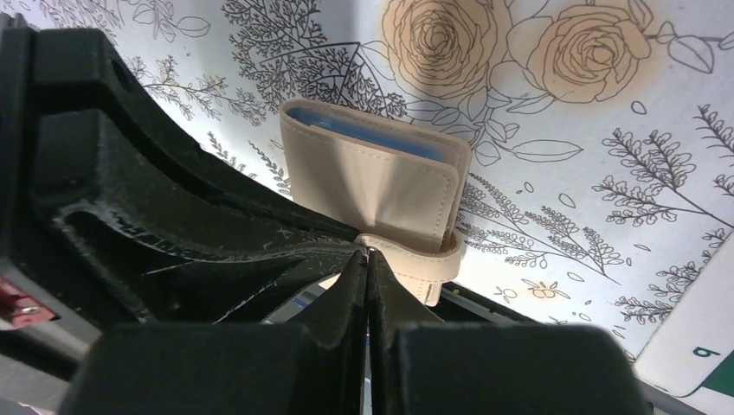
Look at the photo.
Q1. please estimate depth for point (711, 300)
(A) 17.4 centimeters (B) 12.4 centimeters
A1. B

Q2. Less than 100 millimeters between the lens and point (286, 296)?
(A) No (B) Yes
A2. A

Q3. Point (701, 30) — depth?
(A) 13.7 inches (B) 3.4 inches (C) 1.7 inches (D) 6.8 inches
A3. B

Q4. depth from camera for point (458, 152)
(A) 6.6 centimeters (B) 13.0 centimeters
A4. B

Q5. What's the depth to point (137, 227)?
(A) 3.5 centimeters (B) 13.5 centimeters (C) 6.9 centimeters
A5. C

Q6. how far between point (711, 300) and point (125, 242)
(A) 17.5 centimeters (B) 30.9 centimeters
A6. A

